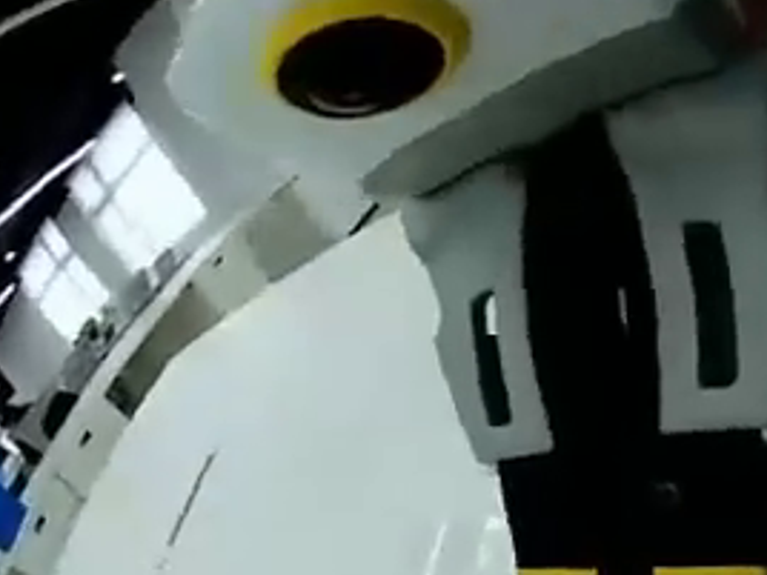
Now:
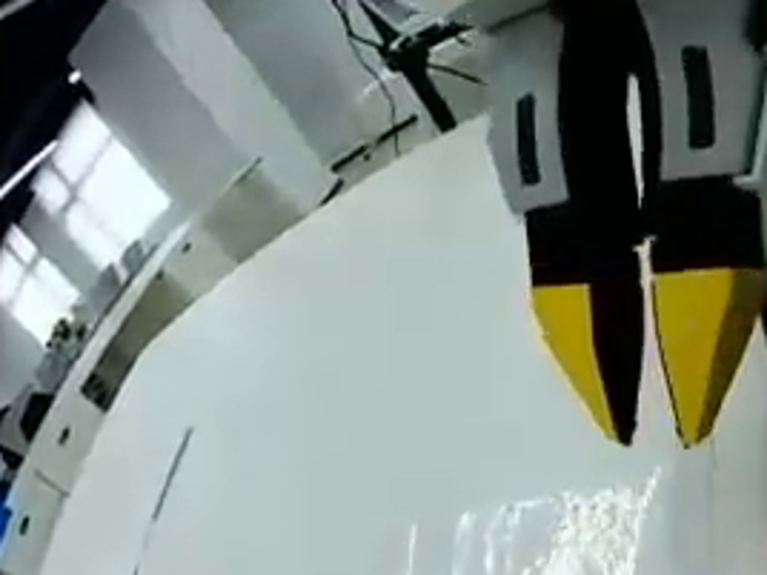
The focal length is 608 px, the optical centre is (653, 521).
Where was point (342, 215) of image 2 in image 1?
[371, 246]
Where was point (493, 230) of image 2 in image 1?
hidden
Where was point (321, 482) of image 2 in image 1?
[345, 523]
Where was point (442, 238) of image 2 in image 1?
hidden
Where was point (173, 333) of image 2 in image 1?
[198, 349]
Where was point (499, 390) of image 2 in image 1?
hidden
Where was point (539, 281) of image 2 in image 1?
moved
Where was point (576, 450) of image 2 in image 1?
hidden
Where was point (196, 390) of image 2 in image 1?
[220, 410]
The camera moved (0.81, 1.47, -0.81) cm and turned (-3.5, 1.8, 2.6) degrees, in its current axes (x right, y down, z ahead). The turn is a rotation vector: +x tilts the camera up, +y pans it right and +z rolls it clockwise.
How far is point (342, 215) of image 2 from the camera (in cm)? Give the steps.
Match in image 1: (371, 246)
Lens distortion: too large to triangulate
Depth ≈ 65.6 cm
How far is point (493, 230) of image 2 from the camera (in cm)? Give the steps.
Match in image 1: hidden, so can't triangulate
Depth ≈ 42.9 cm
